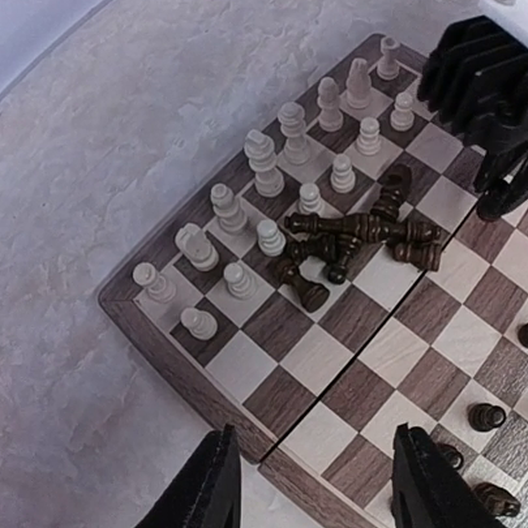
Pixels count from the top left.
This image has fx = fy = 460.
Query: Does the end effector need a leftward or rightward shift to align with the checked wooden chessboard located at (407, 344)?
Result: right
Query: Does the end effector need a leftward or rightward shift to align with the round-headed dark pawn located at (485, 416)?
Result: right
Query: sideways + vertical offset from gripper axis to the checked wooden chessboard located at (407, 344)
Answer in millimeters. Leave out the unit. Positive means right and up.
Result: [53, -80]
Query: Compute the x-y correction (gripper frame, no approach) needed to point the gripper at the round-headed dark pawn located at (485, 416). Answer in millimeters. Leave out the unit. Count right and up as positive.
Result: [91, -98]
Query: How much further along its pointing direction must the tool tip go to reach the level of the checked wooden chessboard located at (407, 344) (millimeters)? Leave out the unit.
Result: 126
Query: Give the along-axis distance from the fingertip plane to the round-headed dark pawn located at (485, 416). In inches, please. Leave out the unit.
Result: 3.3
